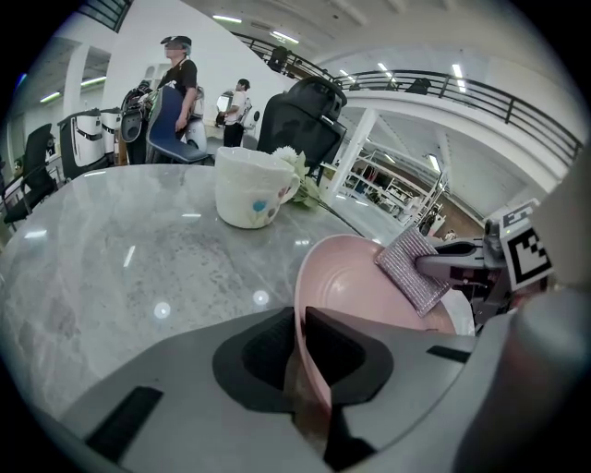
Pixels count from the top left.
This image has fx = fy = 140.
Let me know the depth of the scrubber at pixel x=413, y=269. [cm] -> 17.9
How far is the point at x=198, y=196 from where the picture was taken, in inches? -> 7.8
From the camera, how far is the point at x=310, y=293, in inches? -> 5.3
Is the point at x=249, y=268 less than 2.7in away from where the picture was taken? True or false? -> false
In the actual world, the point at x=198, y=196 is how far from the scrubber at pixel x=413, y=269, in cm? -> 36.8
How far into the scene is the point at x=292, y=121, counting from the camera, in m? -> 0.482
